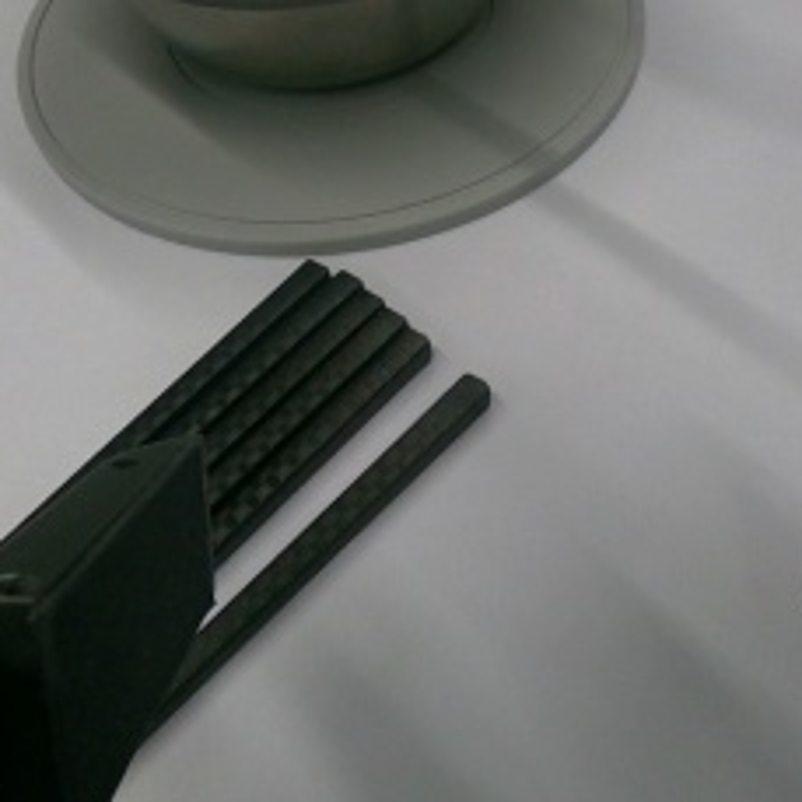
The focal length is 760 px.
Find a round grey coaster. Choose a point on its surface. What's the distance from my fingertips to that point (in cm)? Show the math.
Where the fingertips would meet: at (496, 464), depth ≈ 11.2 cm
Round grey coaster: at (250, 169), depth ≈ 17.0 cm
Ahead = object depth − fingertip depth = 17.0 − 11.2 = 5.8 cm
Right of the fingertips ≈ -5.0 cm
Down from the fingertips ≈ -6.2 cm
Total distance = √(ahead² + right² + down²) = √(5.8² + (-5.0)² + (-6.2)²) = 9.9 cm
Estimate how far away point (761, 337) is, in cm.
14.7
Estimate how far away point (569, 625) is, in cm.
12.2
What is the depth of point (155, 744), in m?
0.12
